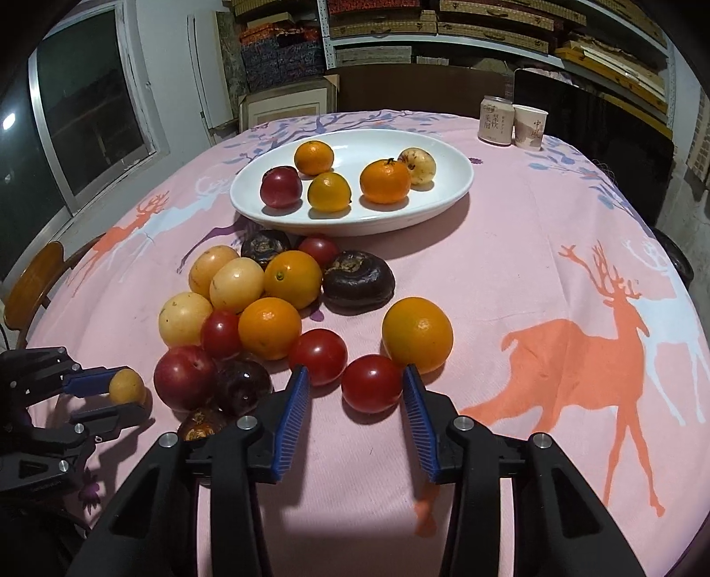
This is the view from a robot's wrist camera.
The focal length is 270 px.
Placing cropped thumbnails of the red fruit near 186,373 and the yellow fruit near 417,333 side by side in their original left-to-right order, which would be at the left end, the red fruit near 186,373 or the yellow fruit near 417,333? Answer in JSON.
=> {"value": "the red fruit"}
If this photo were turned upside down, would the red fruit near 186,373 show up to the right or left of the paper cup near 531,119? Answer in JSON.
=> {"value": "right"}
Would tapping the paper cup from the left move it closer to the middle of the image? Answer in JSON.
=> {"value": "no"}
